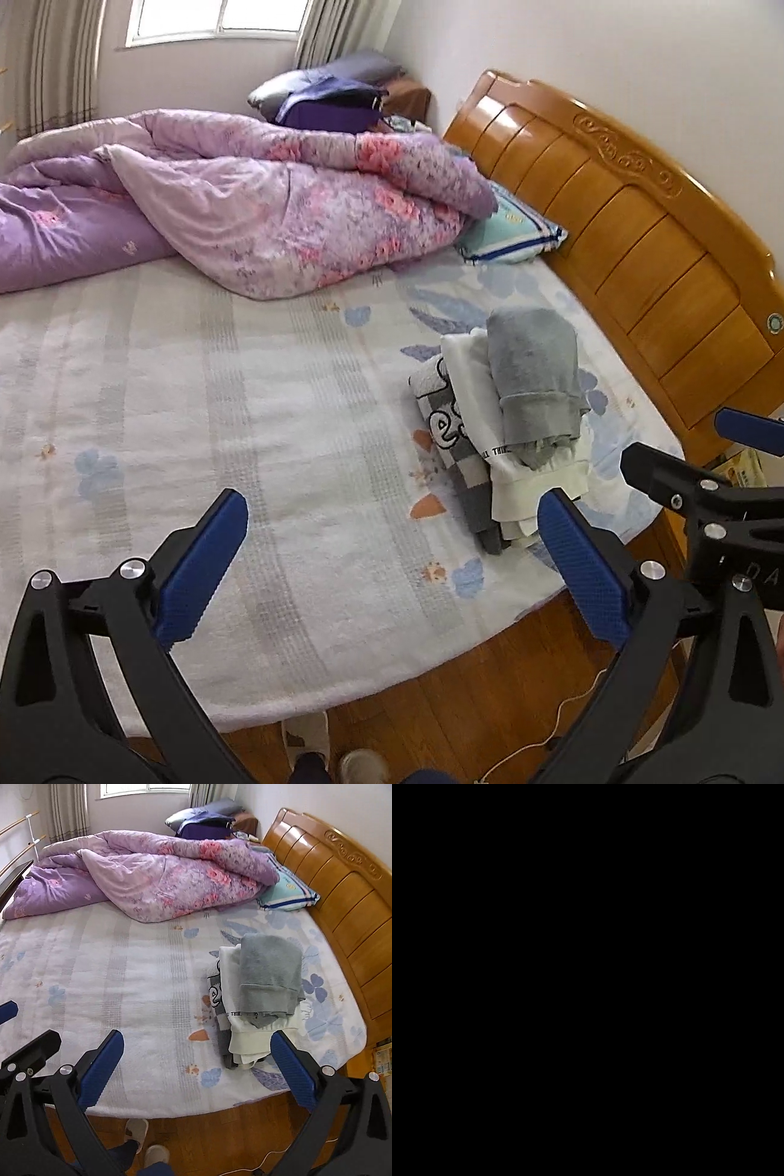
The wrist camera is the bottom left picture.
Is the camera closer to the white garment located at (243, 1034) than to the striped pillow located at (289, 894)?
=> yes
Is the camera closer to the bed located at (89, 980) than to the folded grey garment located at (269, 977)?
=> no
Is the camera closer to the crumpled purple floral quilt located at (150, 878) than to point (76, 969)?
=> no
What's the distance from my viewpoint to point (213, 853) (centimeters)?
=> 71.7 cm
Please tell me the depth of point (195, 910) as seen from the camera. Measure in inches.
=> 32.5 in
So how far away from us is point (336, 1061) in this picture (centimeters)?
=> 53.6 cm
